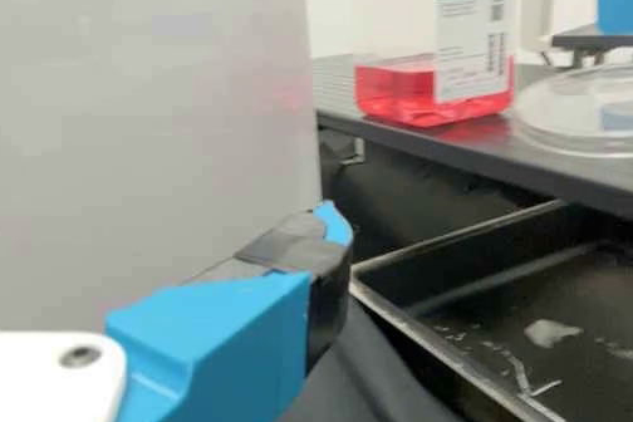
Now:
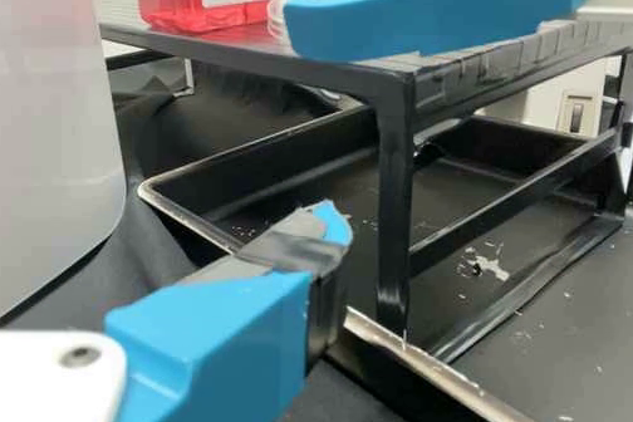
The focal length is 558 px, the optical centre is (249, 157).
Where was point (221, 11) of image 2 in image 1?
[451, 107]
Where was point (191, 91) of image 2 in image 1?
[361, 159]
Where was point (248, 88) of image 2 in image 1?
[425, 161]
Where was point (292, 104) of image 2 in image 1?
[476, 185]
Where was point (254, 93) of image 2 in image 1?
[432, 167]
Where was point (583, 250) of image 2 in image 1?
out of view
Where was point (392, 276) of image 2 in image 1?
out of view
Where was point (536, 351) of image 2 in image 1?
out of view
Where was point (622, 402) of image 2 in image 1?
out of view
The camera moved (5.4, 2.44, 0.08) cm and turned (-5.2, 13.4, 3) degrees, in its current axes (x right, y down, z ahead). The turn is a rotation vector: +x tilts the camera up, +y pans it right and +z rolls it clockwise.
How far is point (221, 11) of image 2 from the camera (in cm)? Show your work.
Same point in image 1: (451, 107)
Lens distortion: small
With the camera's turn undone = (451, 107) rotated by (5.2, -13.4, -3) degrees = (310, 52)
Parallax in x = 310 - 221 = 89 px
Pixels from centre = 310 - 249 = 61 px
Depth = (focal length · move right - pixels from centre · move ahead) / parallax = (558 · 5.4 - 61 · 0.08) / 89 = (3013.2 - 4.88) / 89 = 3008.32 / 89 = 33.8 cm
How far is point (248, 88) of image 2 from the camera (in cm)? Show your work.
Same point in image 1: (425, 161)
Lens distortion: small
With the camera's turn undone = (425, 161) rotated by (5.2, -13.4, -3) degrees = (288, 105)
Parallax in x = 288 - 248 = 40 px
Pixels from centre = 288 - 249 = 39 px
Depth = (focal length · move right - pixels from centre · move ahead) / parallax = (558 · 5.4 - 39 · 0.08) / 40 = (3013.2 - 3.12) / 40 = 3010.08 / 40 = 75.3 cm
